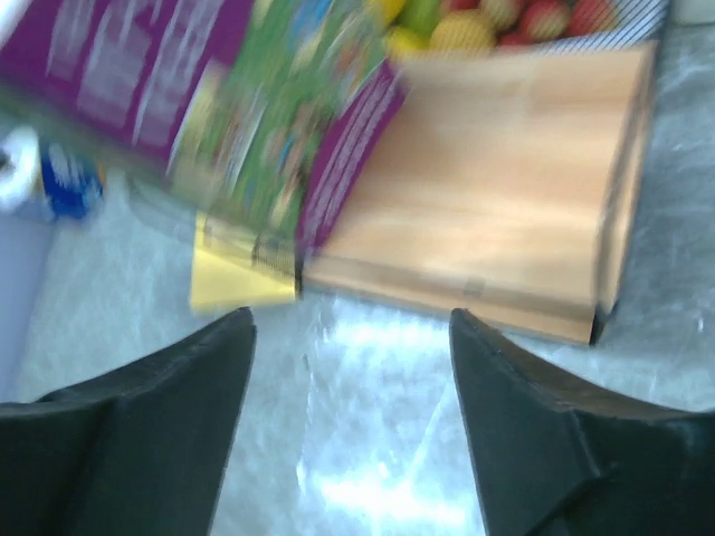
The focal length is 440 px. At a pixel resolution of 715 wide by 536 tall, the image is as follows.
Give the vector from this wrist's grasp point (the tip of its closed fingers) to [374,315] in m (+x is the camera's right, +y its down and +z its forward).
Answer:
(0.014, 0.032, 0.298)

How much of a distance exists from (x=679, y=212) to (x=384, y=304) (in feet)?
0.89

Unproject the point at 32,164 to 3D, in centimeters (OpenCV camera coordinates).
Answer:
(-45.3, -13.8, 59.0)

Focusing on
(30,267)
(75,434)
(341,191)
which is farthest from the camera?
(30,267)

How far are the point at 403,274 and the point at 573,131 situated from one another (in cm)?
12.6

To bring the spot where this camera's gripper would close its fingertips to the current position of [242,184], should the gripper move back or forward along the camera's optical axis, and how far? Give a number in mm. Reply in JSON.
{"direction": "forward", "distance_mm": 67}

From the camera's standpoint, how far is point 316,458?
17.02 inches

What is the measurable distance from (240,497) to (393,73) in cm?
43.1

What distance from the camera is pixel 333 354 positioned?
0.45 m

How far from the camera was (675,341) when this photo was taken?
341 millimetres

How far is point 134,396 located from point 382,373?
1.201 feet

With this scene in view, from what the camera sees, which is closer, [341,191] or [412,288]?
[341,191]

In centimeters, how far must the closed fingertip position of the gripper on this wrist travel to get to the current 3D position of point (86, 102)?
11.9

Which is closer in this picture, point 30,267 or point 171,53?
point 171,53

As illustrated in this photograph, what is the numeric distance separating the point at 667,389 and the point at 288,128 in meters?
0.34

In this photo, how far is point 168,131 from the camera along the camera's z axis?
176 millimetres

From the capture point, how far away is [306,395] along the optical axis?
454mm

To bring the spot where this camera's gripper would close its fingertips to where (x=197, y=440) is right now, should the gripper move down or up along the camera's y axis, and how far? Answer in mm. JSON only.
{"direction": "down", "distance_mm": 23}

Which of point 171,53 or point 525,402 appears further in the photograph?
point 171,53

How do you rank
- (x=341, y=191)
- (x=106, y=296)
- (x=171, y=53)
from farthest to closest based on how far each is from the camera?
(x=106, y=296) → (x=341, y=191) → (x=171, y=53)

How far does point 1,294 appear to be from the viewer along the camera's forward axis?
2.166ft

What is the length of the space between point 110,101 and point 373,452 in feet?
1.19

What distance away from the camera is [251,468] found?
45.8 centimetres

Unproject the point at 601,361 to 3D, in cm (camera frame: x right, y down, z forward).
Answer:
(19.3, 7.8, 35.8)

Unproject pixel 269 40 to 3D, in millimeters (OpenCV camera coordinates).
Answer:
(-44, -102, 198)

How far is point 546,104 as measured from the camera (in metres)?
0.26

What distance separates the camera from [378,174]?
0.951 ft
